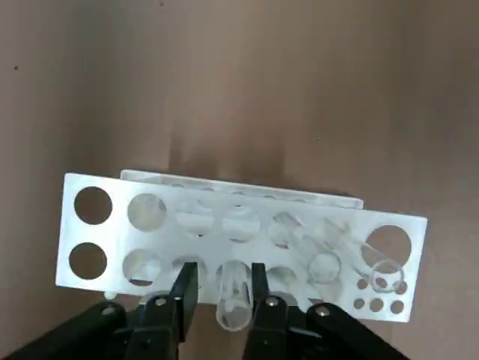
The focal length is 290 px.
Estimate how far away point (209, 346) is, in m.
0.28
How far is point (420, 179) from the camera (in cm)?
27.7
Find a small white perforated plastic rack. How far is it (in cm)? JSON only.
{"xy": [168, 220], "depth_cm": 17.3}
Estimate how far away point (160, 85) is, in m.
0.26
